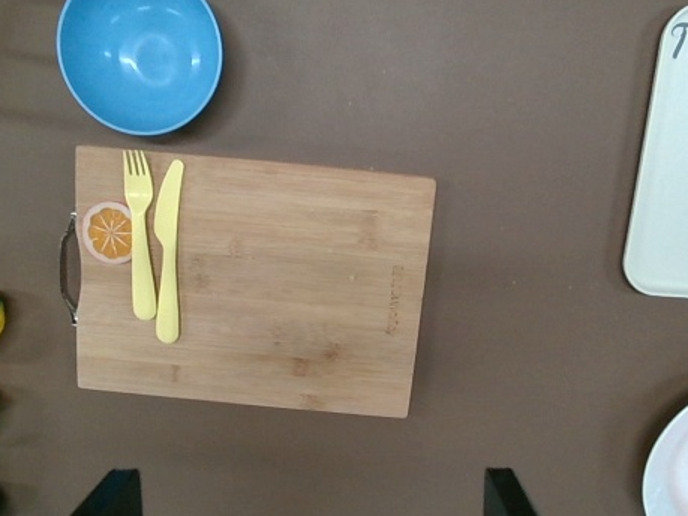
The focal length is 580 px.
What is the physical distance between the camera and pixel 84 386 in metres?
0.580

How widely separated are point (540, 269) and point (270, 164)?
277 mm

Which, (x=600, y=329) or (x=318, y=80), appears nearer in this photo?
(x=318, y=80)

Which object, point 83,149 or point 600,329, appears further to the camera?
point 600,329

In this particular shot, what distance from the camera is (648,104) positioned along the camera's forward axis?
52.9 centimetres

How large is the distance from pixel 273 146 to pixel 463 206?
7.39 inches

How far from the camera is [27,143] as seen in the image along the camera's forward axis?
0.546 m

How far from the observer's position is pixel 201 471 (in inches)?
23.99

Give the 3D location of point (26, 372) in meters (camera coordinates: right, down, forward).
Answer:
(-0.324, 0.117, 0.591)

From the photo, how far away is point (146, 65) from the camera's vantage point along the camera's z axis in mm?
517

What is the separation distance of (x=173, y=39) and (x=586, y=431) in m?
0.553

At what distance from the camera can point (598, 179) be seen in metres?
0.543

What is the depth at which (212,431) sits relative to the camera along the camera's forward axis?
0.600 metres

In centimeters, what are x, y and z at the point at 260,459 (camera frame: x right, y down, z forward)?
(-8.8, 21.1, 60.5)

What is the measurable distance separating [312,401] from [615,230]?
1.109ft

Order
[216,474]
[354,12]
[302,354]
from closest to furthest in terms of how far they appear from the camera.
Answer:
1. [354,12]
2. [302,354]
3. [216,474]

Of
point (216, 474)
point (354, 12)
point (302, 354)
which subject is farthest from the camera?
point (216, 474)

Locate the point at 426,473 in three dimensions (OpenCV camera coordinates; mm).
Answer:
(87, 226, 605)

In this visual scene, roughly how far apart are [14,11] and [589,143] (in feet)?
1.769

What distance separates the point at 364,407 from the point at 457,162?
255mm

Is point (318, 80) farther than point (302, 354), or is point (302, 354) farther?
point (302, 354)

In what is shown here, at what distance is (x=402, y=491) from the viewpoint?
61.0 centimetres

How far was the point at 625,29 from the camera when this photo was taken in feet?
1.696
